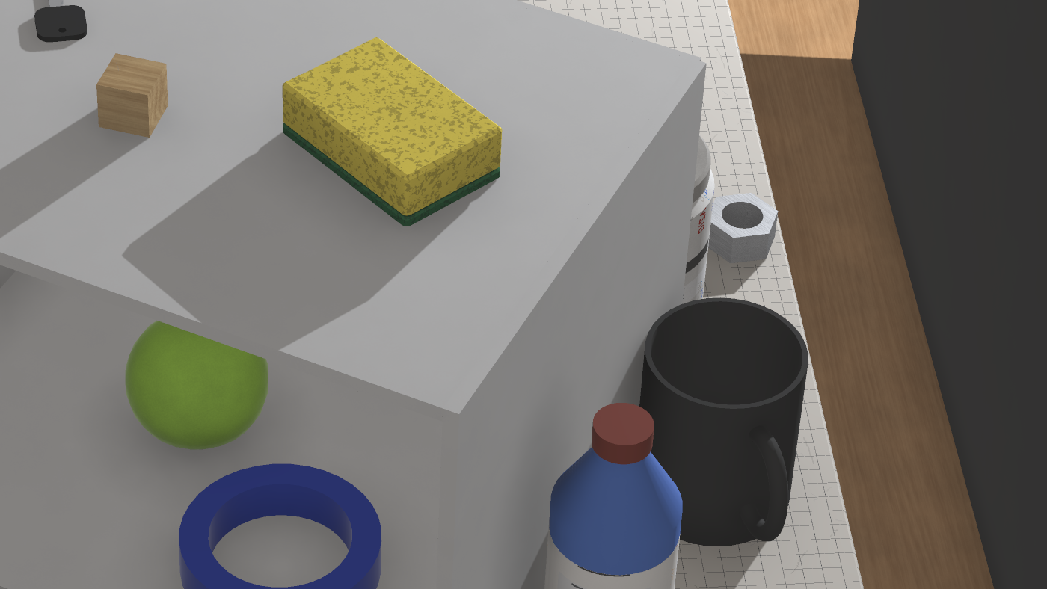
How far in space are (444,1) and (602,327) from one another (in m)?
0.198

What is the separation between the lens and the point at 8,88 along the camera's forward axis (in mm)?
1682

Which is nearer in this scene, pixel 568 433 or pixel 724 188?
pixel 568 433

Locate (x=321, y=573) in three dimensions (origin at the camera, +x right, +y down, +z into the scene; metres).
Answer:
(-0.108, 0.149, 1.769)

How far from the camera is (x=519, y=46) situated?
1726 mm

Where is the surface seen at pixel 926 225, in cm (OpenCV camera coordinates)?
(35.3, -6.1, 291.4)

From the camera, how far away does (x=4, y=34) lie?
171.5 centimetres

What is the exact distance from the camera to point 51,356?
1.886 metres

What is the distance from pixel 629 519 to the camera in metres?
1.628

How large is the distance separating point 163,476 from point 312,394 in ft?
0.342

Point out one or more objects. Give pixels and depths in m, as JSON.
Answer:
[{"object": "key", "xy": [60, 22], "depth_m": 1.720}, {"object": "sponge", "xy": [392, 131], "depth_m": 1.619}]

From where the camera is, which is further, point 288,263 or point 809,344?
point 809,344

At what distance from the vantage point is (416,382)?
153.3 cm

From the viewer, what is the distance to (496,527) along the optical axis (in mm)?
1633

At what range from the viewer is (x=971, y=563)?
8.937 feet

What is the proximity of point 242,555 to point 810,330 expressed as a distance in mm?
1225

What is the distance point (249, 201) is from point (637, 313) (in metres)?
0.239

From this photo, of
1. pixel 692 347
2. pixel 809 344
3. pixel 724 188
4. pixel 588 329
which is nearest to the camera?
pixel 588 329
